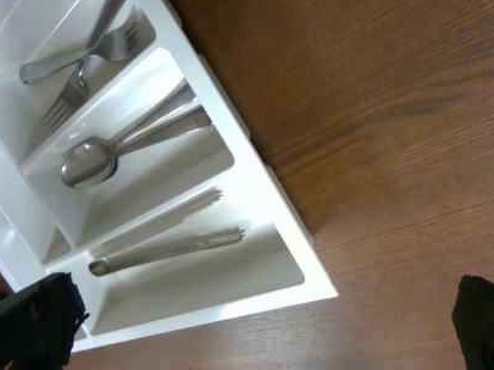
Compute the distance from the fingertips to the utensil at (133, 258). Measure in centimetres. 38.2 cm.
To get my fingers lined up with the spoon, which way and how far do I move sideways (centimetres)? Left 7.7 cm.
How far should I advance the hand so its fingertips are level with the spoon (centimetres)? 25.1 cm.
